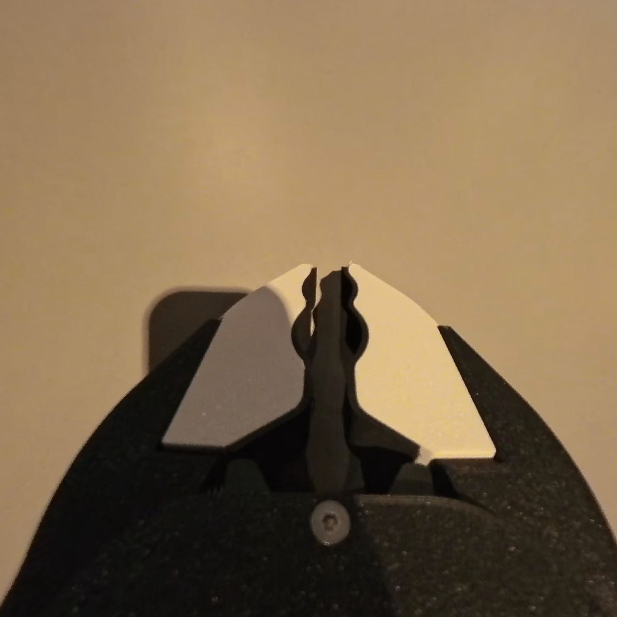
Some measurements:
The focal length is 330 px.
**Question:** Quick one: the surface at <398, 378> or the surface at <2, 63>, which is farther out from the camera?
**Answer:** the surface at <2, 63>

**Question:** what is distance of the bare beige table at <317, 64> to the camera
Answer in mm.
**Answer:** 178 millimetres

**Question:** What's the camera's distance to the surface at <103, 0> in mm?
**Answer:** 170 millimetres

